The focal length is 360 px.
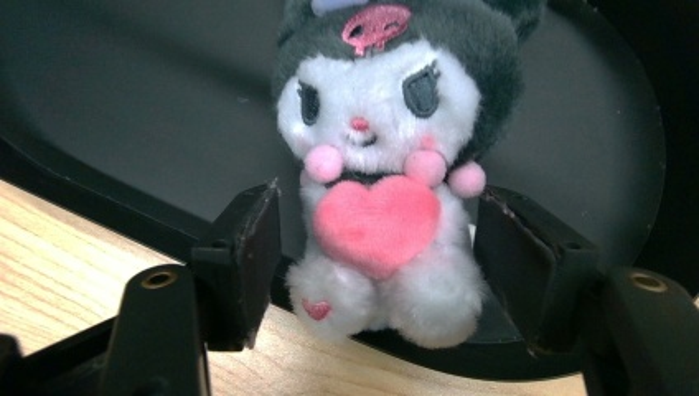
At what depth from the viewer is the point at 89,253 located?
13.8 cm

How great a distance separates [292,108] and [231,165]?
0.05 metres

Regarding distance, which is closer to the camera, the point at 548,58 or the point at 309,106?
the point at 309,106

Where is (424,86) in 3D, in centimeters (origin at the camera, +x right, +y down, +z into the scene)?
(1.9, -2.9, 9.2)

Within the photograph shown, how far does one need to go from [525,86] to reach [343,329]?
11.4 centimetres

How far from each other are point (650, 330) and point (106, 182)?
16.6 cm

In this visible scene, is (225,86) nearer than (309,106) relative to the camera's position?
No

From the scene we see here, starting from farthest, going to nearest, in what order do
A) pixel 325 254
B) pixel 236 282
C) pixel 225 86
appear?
pixel 225 86 > pixel 325 254 > pixel 236 282

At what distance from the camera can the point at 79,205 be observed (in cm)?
13.0

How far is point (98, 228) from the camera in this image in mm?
140

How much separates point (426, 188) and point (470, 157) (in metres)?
0.01

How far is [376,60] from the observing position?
0.310 ft

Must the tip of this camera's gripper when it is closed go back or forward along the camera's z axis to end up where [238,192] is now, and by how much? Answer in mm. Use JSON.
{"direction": "forward", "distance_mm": 26}

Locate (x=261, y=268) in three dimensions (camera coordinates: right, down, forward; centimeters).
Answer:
(-2.1, 1.7, 8.4)

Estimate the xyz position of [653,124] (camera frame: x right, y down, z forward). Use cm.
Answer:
(11.7, -2.8, 13.6)

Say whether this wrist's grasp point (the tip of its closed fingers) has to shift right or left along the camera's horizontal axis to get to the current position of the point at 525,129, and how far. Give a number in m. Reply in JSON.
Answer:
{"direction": "right", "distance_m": 0.059}

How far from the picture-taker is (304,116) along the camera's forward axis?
10.1cm

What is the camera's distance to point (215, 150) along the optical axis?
14.0 centimetres

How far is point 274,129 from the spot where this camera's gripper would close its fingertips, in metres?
0.06

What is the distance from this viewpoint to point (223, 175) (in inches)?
5.47

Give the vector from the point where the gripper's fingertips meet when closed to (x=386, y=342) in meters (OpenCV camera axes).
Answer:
(0.004, 0.042, 0.008)

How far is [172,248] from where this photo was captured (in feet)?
0.42

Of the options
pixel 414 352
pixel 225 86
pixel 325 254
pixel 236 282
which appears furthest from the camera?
pixel 225 86

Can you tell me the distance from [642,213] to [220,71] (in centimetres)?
17.2

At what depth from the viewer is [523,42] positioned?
5.53 inches

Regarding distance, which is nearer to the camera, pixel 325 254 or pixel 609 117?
pixel 325 254

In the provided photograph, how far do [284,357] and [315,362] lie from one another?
0.039 ft
